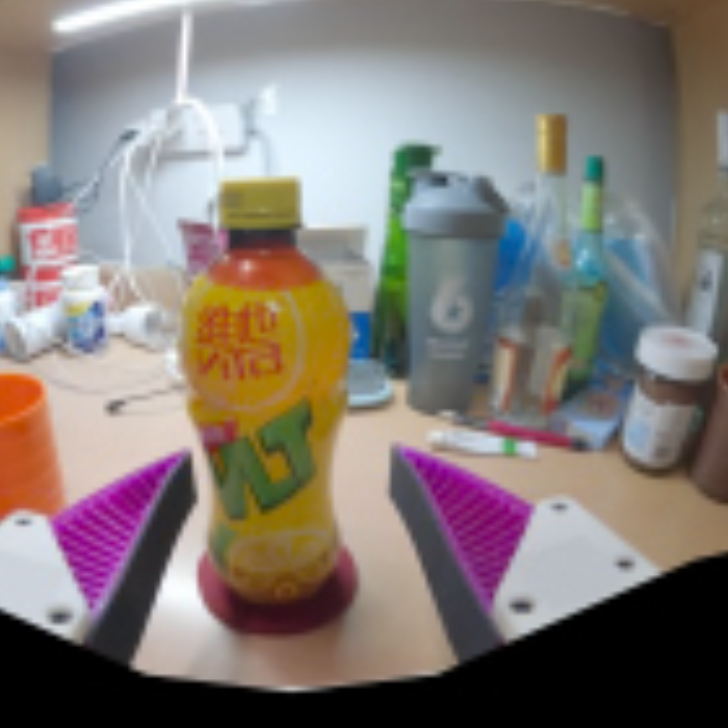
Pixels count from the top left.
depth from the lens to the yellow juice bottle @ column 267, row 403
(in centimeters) Somewhere near 14.7 cm.
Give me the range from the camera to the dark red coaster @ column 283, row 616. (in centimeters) It's 21.2 cm away.
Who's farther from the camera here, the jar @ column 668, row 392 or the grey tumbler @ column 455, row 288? The farther one is the grey tumbler.
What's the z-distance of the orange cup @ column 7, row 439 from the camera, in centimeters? Close to 19.5 cm.
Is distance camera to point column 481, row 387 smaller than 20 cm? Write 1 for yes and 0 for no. 0
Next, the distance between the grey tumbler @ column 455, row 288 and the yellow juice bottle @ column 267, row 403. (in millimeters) My estimate is 269 mm.
